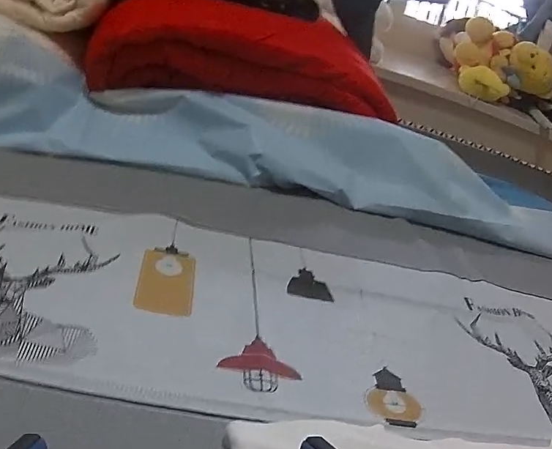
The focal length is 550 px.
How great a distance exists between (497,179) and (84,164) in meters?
0.94

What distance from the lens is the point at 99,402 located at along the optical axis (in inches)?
15.78

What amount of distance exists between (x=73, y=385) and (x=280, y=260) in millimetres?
333

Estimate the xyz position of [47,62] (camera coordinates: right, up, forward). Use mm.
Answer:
(-367, 284, 830)

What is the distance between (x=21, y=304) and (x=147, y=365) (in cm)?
14.3

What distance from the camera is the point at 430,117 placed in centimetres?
148.1

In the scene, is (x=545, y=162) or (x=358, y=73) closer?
(x=358, y=73)

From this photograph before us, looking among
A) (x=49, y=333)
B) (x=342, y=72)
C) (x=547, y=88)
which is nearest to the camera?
(x=49, y=333)

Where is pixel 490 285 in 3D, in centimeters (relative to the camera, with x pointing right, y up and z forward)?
(32.8, -8.0, 78.0)

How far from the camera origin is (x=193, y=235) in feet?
2.22

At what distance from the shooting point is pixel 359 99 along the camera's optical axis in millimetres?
934

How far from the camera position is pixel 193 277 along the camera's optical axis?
1.950 ft

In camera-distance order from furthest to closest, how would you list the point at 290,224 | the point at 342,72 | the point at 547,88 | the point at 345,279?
the point at 547,88 > the point at 342,72 > the point at 290,224 > the point at 345,279

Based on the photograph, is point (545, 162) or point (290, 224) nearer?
point (290, 224)

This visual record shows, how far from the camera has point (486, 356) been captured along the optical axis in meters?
0.61

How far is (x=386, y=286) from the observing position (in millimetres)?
693

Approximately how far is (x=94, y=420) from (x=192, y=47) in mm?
653

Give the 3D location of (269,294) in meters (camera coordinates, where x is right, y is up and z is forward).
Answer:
(-0.007, -0.078, 0.606)

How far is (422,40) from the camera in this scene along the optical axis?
2.08 metres

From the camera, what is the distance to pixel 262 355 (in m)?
0.51

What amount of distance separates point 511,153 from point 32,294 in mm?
1454

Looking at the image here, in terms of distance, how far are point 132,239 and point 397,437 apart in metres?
0.38

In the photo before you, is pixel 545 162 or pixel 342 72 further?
pixel 545 162
